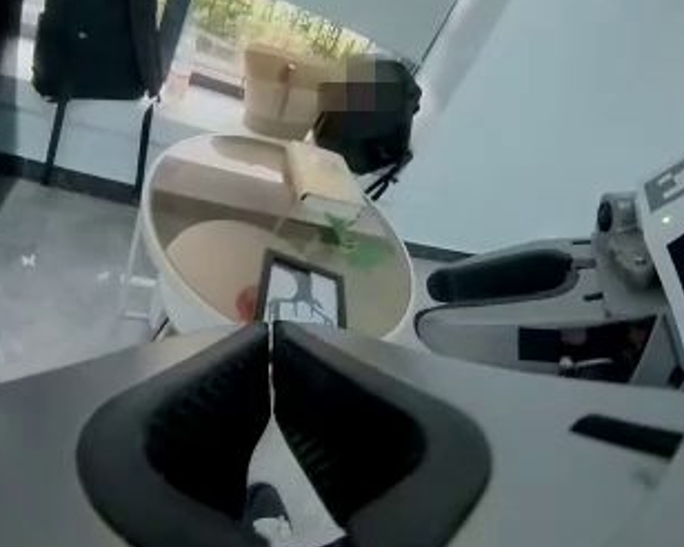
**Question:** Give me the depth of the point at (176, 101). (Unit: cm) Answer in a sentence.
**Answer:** I'd estimate 88.9 cm.

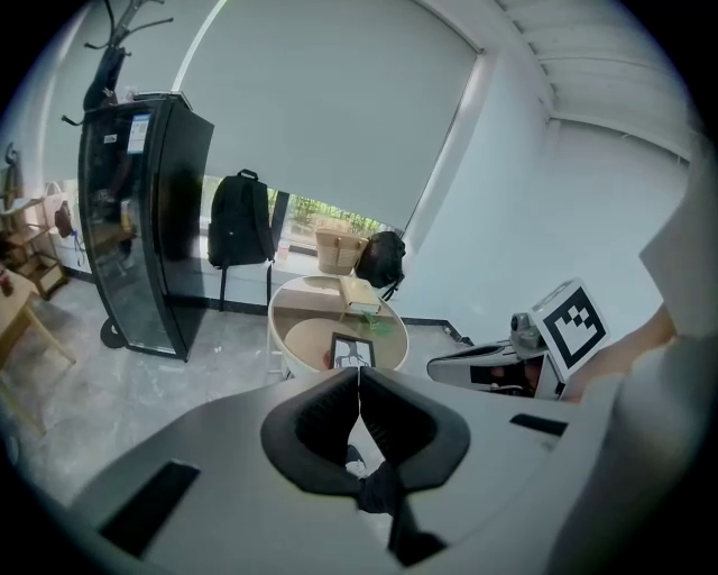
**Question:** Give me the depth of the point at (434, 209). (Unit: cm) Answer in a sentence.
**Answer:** I'd estimate 113.4 cm.

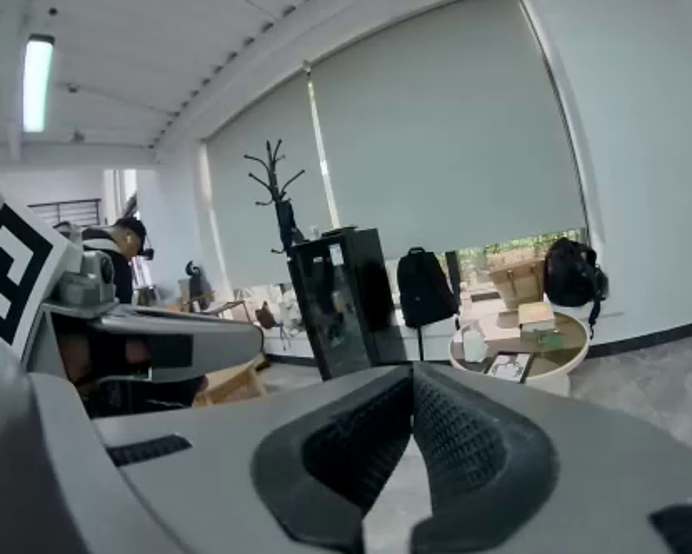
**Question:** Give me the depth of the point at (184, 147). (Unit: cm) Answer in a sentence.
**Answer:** I'd estimate 301.9 cm.

